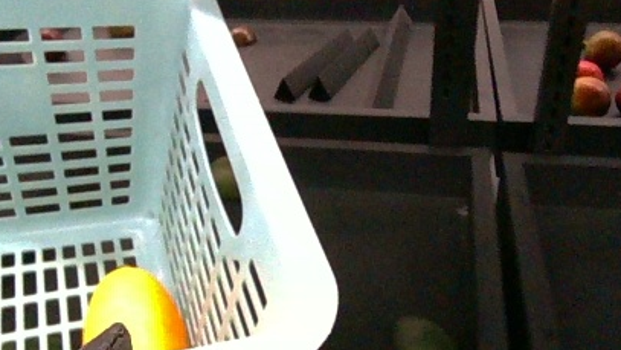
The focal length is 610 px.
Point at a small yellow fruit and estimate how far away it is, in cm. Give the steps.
Pixel: (133, 298)
Endpoints: (90, 299), (183, 324)
Span in the image = √((183 - 90)² + (324 - 299)²) = 96 px
Real span ≈ 5.6 cm
Distance from the camera = focal length · real span / span in the image = 610 · 5.6 / 96 = 35.6 cm
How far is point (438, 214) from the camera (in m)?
0.841
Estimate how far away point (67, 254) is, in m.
0.454
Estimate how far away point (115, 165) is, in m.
0.446
